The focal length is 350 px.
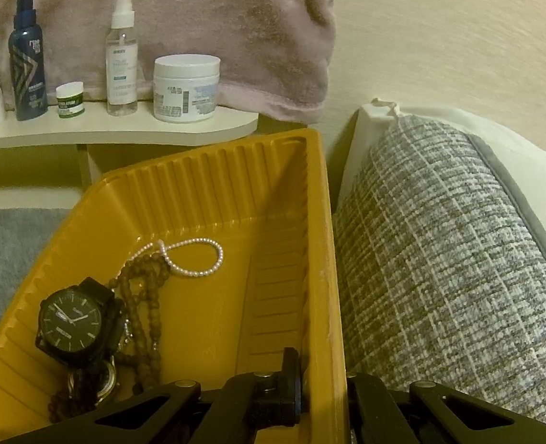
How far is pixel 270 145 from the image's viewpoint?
256 millimetres

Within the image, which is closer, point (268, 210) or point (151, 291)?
point (151, 291)

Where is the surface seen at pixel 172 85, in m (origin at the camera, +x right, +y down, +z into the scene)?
(-0.090, -0.122, 0.294)

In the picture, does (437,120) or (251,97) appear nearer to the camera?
(437,120)

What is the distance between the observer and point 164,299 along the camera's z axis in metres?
0.231

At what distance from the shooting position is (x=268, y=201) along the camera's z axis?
10.87 inches

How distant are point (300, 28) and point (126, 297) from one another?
11.03 inches

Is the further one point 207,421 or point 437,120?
point 437,120

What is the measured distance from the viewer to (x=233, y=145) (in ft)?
0.858

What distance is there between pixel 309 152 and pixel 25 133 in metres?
0.288

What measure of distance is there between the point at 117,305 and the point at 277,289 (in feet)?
0.338

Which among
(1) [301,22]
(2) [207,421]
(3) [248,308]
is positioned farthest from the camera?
(1) [301,22]

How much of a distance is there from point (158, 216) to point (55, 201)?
18.2 cm

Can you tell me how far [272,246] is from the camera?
0.255 meters

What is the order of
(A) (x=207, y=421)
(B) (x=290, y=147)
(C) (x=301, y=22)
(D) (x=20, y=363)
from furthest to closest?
1. (C) (x=301, y=22)
2. (B) (x=290, y=147)
3. (D) (x=20, y=363)
4. (A) (x=207, y=421)

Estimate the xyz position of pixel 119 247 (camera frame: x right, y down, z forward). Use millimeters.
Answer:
(-121, 17, 266)

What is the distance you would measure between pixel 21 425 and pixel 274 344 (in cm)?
15.4

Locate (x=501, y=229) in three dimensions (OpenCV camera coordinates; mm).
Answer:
(135, 0, 183)

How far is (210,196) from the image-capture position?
27.7cm

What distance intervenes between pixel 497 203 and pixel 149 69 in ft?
1.096

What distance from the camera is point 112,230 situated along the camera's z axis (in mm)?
262

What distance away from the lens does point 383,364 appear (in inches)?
7.61

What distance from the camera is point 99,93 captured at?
1.140ft
